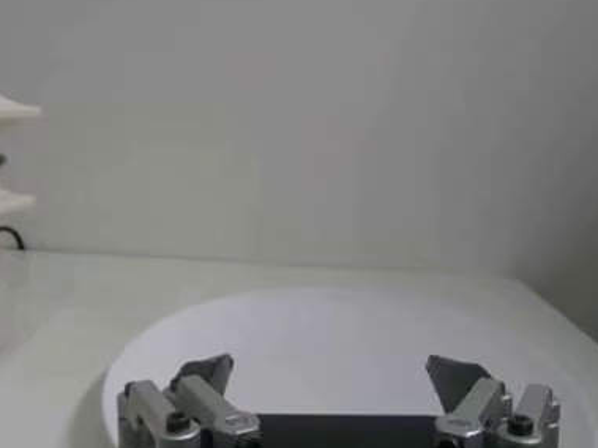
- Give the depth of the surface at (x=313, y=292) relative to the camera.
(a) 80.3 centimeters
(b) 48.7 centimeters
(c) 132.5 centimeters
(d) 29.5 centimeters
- b
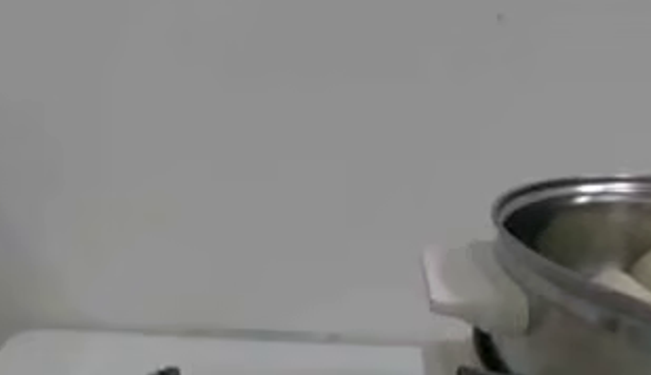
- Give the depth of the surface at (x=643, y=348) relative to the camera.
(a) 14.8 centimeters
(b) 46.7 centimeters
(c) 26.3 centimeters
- c
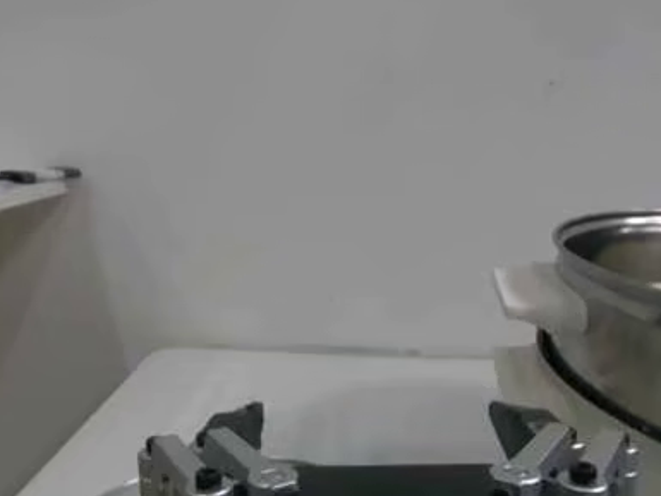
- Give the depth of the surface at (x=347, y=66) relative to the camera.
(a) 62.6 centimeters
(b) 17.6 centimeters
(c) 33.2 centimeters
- a
